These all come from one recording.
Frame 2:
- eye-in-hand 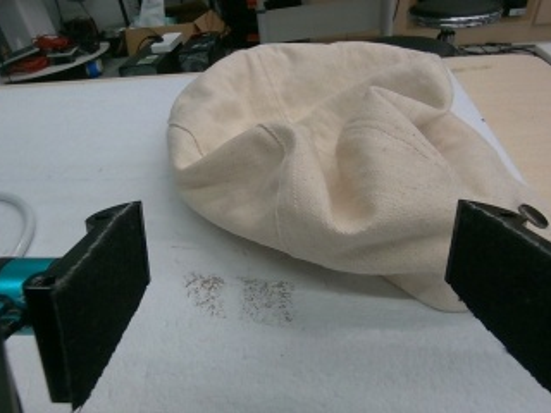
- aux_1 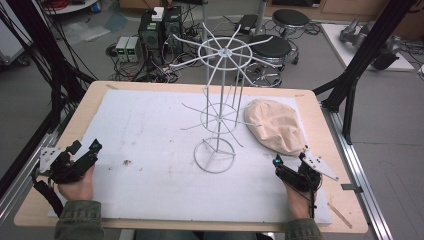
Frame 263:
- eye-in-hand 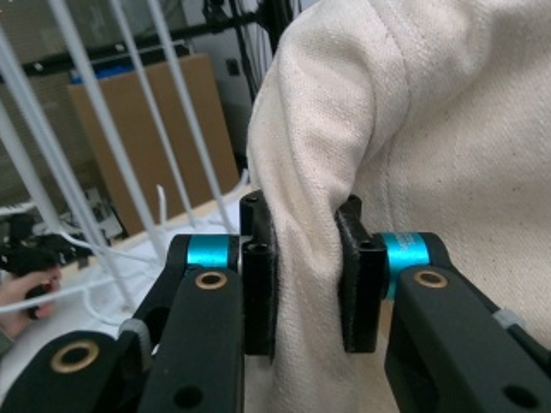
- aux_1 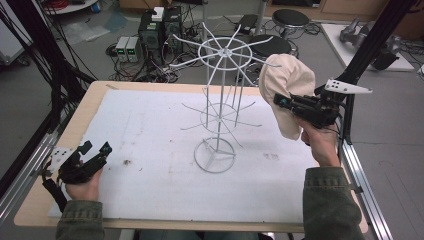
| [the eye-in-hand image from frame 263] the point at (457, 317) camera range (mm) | 63 |
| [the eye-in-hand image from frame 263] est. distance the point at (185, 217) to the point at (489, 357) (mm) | 778 |
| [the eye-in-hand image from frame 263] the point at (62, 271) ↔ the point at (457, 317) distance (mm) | 744 |
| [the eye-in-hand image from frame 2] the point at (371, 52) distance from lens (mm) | 281 |
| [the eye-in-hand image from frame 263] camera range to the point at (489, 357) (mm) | 54 |
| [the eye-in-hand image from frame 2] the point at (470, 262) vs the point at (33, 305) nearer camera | point at (33, 305) |
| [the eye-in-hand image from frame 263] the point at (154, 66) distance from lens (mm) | 2059 |
